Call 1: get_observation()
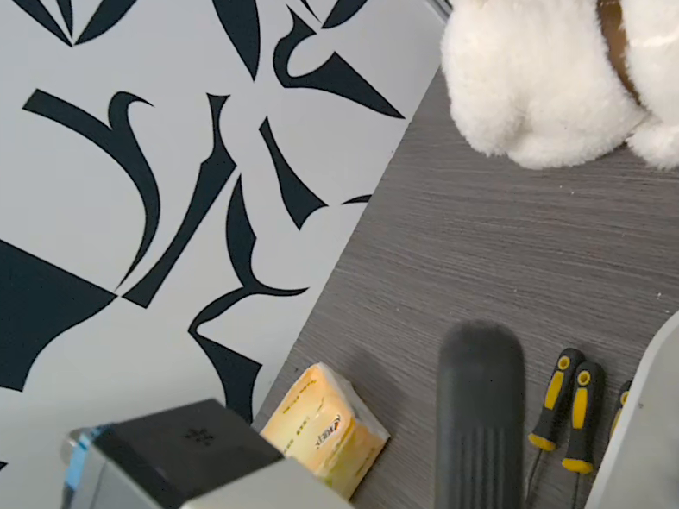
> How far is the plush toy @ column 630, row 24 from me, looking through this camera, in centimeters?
30.2 centimeters.
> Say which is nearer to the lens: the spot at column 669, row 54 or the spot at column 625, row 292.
The spot at column 669, row 54.
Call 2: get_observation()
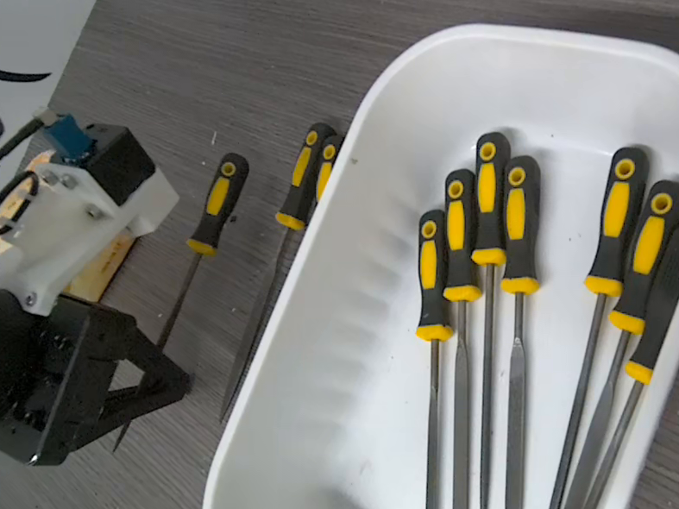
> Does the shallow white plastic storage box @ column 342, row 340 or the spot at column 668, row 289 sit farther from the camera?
The shallow white plastic storage box @ column 342, row 340.
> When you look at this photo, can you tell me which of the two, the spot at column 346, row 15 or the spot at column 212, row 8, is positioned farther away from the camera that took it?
The spot at column 212, row 8.
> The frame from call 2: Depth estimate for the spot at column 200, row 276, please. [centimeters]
42.6 centimeters.
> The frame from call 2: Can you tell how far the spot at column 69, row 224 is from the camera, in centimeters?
30.2 centimeters.
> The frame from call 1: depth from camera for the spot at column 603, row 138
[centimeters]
36.4 centimeters.
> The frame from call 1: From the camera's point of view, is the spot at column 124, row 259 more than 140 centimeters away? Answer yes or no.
No.
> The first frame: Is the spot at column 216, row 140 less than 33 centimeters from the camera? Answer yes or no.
No.
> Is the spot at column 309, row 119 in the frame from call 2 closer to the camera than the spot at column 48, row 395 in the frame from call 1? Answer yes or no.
Yes.
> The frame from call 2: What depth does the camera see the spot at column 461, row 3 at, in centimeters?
33.9 centimeters.
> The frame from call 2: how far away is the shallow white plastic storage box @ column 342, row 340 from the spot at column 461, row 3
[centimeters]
19.6 centimeters.
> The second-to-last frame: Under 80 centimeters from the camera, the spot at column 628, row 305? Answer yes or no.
Yes.
